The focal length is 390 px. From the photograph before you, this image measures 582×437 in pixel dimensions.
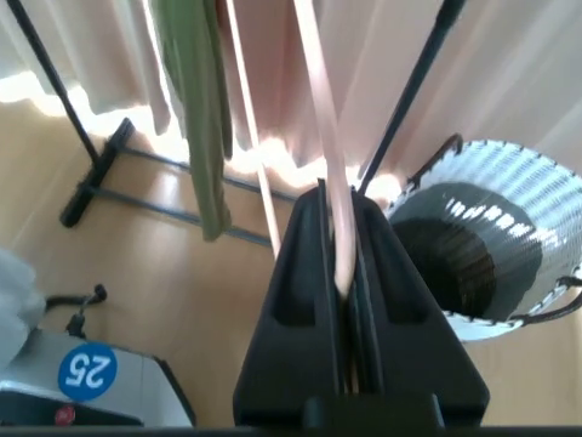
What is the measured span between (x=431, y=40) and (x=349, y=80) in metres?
0.324

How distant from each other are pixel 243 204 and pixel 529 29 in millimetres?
764

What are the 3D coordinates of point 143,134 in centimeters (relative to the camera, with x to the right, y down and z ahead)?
(-42.1, -24.2, 114.2)

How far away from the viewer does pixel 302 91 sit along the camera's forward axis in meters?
0.899

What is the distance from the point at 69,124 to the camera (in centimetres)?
114.6

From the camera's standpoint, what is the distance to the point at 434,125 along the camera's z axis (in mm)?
936

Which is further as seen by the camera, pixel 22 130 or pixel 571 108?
pixel 22 130

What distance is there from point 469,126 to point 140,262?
888 mm

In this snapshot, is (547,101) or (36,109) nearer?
(547,101)

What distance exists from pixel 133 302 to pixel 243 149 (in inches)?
20.56

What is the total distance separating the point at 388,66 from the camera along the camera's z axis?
31.25 inches

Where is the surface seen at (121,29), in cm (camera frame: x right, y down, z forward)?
(-36.6, -40.9, 85.9)

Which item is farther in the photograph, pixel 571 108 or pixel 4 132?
pixel 4 132

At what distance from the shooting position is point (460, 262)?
1.011m

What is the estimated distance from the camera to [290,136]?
3.481ft

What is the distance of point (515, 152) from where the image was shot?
2.535 feet

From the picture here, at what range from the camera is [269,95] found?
0.947m

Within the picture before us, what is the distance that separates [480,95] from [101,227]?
3.214 feet

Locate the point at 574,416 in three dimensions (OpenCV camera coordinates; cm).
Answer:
(79.8, 55.9, 106.0)

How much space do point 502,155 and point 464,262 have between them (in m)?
0.325

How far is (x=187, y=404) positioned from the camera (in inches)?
29.15
